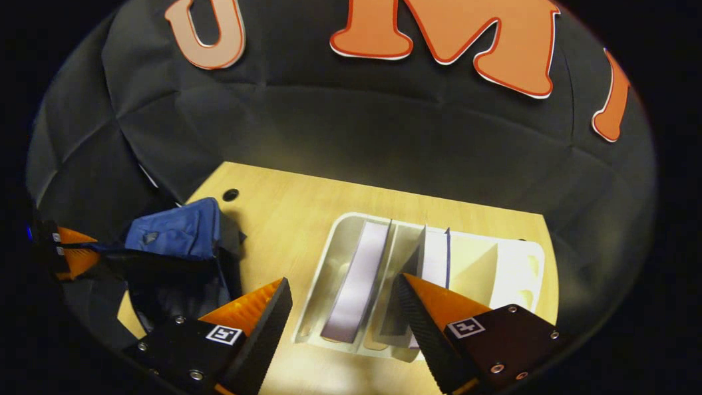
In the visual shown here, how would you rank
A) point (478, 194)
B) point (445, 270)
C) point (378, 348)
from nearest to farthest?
point (445, 270)
point (378, 348)
point (478, 194)

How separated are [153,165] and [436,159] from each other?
0.77m

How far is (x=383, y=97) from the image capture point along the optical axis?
323mm

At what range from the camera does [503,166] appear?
0.37 meters

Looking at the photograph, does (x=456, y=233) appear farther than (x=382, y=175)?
No

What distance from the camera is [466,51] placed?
0.20 metres

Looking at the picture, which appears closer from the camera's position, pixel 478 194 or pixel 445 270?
pixel 445 270

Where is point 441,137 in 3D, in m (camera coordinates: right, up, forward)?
(0.173, 0.125, 0.365)

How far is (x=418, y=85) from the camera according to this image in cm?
28.3

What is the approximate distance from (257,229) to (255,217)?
40 mm

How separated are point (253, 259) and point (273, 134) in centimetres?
33.8

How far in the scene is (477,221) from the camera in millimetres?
482

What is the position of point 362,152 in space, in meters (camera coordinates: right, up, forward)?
(0.026, 0.113, 0.466)

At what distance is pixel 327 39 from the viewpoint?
24.0 centimetres

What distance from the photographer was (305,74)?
310 millimetres

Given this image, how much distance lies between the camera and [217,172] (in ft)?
2.03

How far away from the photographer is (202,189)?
568mm

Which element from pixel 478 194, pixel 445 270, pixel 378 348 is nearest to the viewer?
pixel 445 270

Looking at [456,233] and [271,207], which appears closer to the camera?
[456,233]

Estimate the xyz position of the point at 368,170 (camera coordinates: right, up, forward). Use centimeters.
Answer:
(4.4, 7.4, 51.9)

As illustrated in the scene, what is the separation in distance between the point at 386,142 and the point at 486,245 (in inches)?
11.39

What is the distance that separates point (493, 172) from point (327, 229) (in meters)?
0.41

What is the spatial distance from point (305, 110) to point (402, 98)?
194mm
